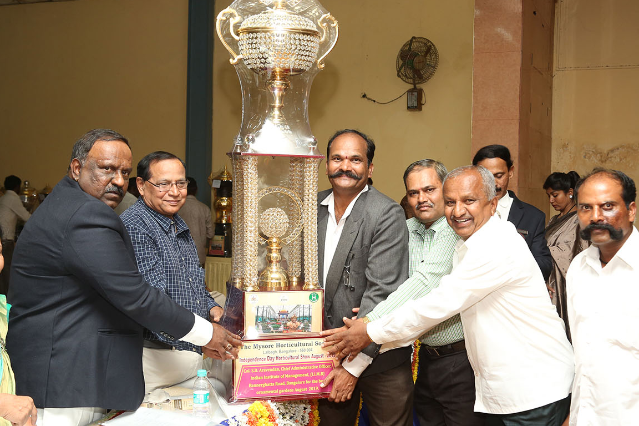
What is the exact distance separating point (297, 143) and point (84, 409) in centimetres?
119

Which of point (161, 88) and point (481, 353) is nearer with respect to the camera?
point (481, 353)

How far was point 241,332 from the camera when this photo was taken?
230cm

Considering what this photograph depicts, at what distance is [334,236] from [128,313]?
920mm

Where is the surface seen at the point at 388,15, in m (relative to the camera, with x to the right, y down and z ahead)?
(0.79, -2.25, 7.32)

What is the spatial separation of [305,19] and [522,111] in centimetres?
399

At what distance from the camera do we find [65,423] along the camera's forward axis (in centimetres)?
201

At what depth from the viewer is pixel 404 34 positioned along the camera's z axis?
23.9 ft

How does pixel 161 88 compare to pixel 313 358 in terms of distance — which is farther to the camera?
pixel 161 88

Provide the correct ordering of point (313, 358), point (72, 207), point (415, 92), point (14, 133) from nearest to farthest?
point (72, 207), point (313, 358), point (415, 92), point (14, 133)

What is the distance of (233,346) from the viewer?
7.39 feet

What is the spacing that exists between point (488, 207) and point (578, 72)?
5853 mm

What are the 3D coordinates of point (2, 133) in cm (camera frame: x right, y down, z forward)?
(-436, -110, 887)

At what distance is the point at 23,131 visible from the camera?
8.77m

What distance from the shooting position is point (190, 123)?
791cm

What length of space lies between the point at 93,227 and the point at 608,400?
66.1 inches

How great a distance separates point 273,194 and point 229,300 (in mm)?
458

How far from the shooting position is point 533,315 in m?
2.28

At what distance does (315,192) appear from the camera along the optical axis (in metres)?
2.46

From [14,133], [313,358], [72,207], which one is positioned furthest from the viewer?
[14,133]

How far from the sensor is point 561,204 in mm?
4829

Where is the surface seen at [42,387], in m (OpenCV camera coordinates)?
(-0.85, 0.54, 1.97)

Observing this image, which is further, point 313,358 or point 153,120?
point 153,120
